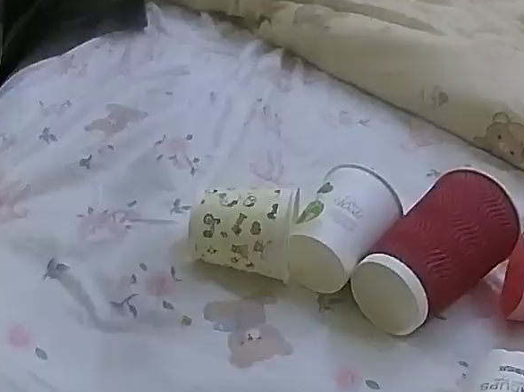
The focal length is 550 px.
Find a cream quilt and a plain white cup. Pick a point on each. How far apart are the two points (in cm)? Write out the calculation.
Cream quilt: at (449, 0), depth: about 72.1 cm
Plain white cup: at (355, 205), depth: about 38.1 cm
Gap across the image: about 44.4 cm
Depth gap = 72.1 - 38.1 = 34.0 cm
Straight-line distance = sqrt(gap across the image^2 + depth gap^2) = sqrt(44.4^2 + 34.0^2) = 55.9 cm
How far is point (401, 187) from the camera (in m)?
0.502
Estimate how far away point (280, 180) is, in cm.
48.5
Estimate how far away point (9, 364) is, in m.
0.321
